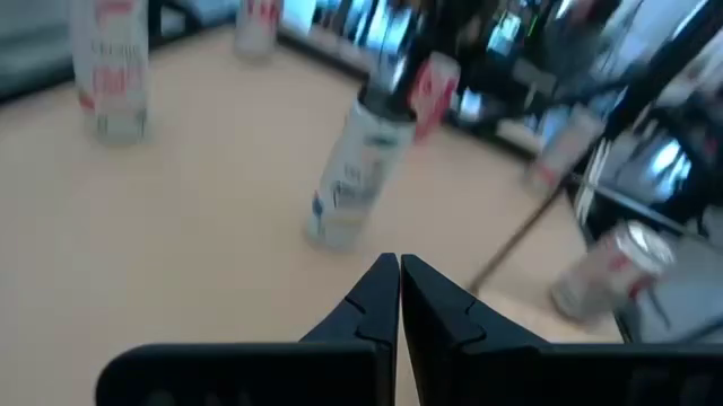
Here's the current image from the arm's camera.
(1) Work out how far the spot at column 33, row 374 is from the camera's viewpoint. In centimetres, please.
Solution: 22 cm.
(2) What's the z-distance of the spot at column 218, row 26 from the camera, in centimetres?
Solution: 67 cm.
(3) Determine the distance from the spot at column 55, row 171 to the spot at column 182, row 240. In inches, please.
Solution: 5 in.
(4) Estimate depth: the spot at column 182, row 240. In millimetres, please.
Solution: 337 mm.
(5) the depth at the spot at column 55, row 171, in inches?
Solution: 13 in.
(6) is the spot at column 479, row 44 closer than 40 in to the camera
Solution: Yes.
